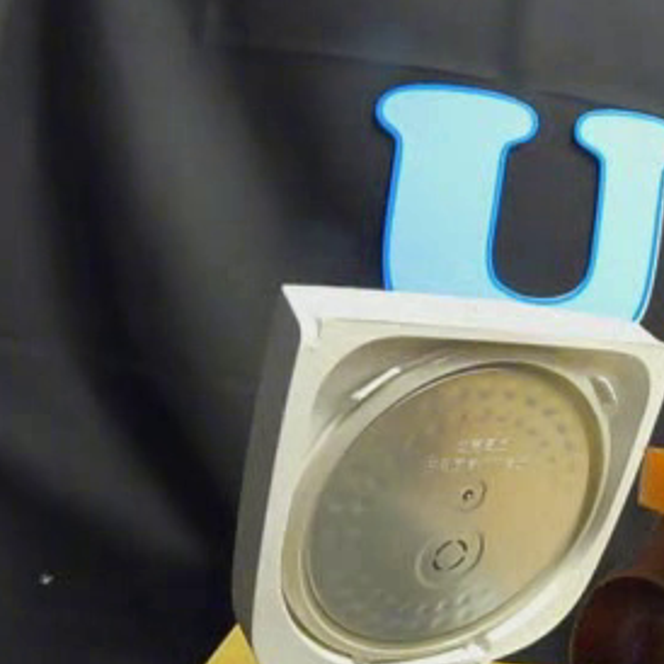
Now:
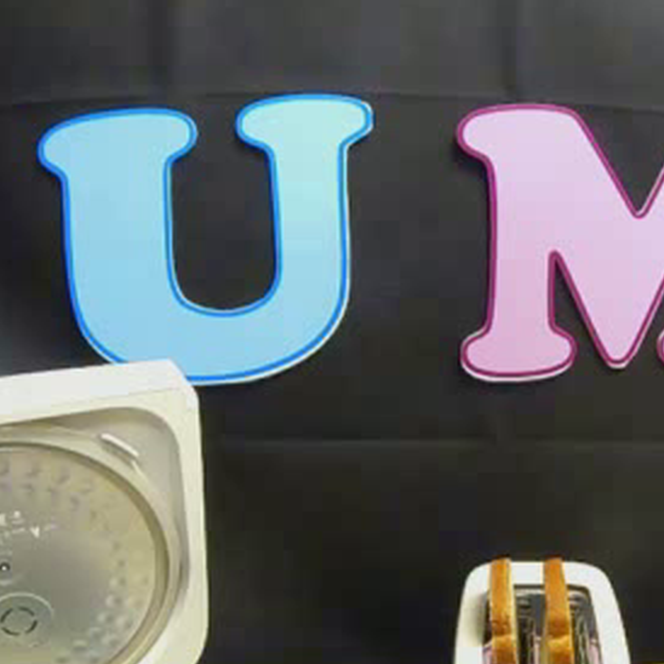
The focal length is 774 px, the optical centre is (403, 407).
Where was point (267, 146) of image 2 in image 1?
[601, 154]
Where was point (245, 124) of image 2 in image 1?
[584, 129]
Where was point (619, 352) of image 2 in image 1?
out of view
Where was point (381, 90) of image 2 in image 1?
out of view
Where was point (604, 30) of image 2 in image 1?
out of view
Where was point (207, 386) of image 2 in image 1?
hidden
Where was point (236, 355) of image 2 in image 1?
hidden
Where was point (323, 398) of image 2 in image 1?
hidden
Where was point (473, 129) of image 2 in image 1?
out of view
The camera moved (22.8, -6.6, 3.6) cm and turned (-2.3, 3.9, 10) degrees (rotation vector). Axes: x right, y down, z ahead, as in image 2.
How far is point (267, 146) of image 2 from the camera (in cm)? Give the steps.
Same point in image 1: (601, 154)
Lens distortion: too large to triangulate
Depth ≈ 70.1 cm
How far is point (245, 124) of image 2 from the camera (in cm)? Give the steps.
Same point in image 1: (584, 129)
Lens distortion: too large to triangulate
Depth ≈ 69.5 cm
